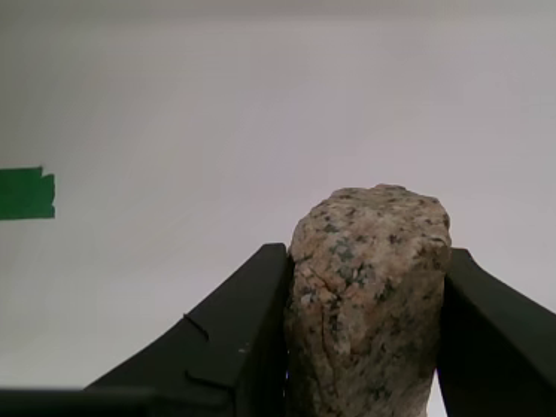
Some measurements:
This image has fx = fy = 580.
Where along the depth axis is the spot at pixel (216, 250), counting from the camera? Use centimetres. 29.8
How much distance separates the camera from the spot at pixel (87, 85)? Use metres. 0.294
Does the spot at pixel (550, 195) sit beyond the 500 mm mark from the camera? no
